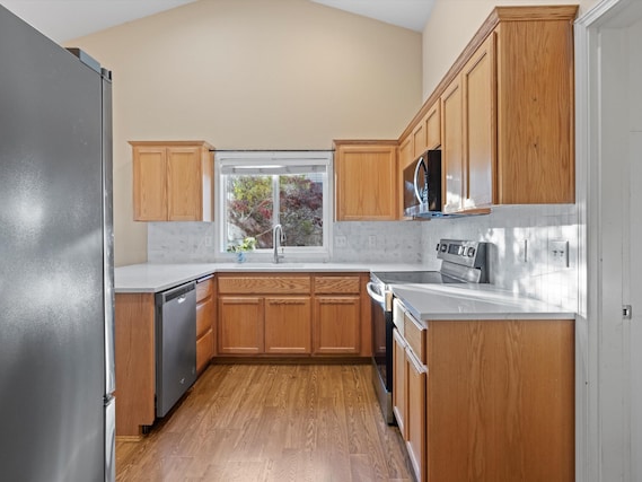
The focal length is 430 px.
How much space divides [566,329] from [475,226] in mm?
1255

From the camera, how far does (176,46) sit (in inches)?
173

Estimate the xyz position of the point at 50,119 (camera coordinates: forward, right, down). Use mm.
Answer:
(778, -488, -220)

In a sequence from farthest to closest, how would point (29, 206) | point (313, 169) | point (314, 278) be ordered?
point (313, 169) > point (314, 278) > point (29, 206)

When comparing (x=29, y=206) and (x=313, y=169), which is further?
(x=313, y=169)

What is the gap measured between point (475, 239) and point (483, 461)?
59.5 inches

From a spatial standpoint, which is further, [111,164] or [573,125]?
[573,125]

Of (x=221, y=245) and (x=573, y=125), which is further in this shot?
(x=221, y=245)

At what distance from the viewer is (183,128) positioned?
14.4ft

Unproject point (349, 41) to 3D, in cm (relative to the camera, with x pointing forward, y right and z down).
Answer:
(438, 29, -203)

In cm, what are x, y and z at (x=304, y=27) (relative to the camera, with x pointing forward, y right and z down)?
(437, -17, -217)

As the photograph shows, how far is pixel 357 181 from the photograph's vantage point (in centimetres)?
408

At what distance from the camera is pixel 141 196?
403 cm

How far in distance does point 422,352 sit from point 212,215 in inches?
122

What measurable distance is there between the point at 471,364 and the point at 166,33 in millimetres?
4332

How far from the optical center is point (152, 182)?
403 cm

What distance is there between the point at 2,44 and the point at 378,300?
2469 millimetres

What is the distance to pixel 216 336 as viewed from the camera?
12.5ft

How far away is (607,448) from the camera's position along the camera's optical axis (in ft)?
5.17

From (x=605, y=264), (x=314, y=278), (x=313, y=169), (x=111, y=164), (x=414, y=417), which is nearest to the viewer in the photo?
(x=111, y=164)

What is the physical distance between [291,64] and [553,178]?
10.9ft

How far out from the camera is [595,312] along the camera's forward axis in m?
1.58

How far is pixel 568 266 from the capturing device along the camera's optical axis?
1727 mm
